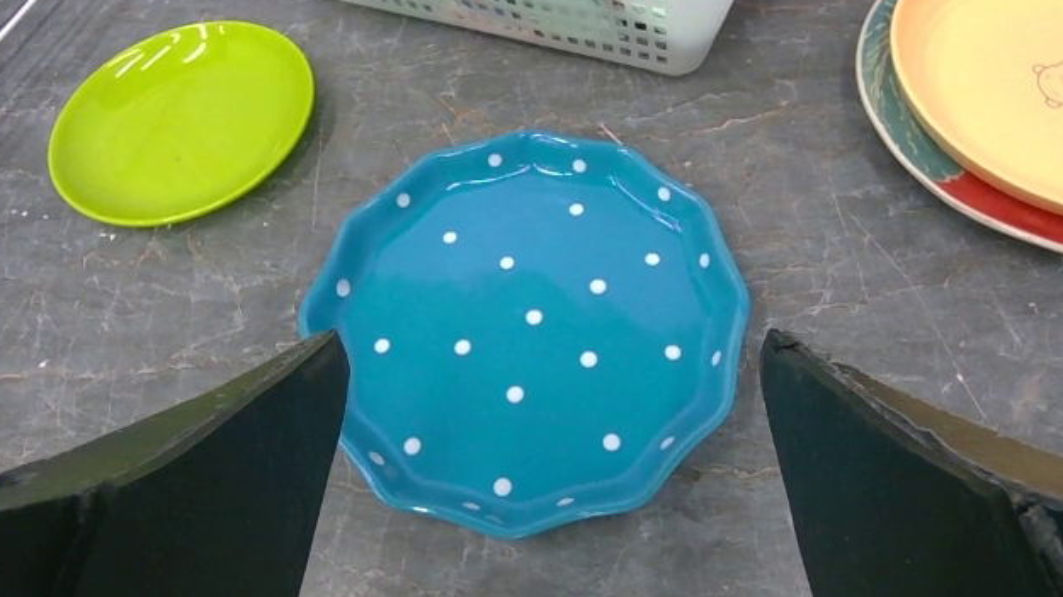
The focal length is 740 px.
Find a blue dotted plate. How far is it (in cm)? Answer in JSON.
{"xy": [529, 295], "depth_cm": 34.3}
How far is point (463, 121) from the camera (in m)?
0.41
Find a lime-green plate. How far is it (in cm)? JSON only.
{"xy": [179, 126], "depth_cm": 42.4}
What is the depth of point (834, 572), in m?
0.11
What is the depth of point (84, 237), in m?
0.40
